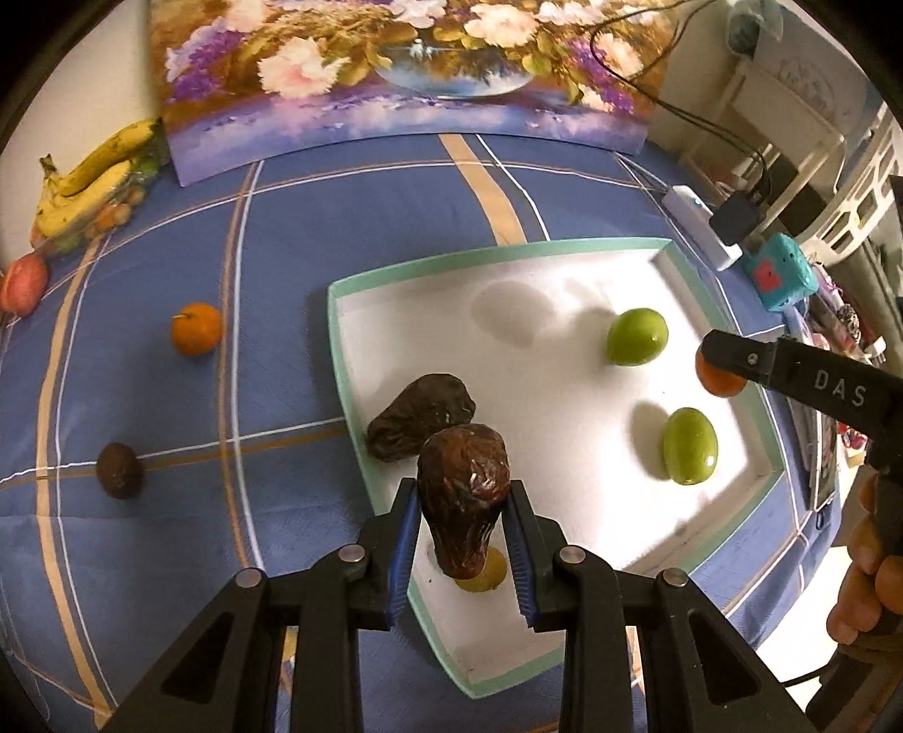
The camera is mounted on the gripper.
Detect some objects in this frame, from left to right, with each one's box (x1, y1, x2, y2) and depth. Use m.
- orange fruit: [172, 303, 222, 356], 0.164 m
- white tray: [329, 239, 783, 697], 0.219 m
- yellow round fruit: [454, 546, 507, 593], 0.150 m
- green fruit: [606, 308, 669, 366], 0.194 m
- green fruit: [663, 408, 718, 485], 0.176 m
- white power strip: [663, 185, 743, 271], 0.294 m
- orange fruit: [695, 347, 747, 398], 0.141 m

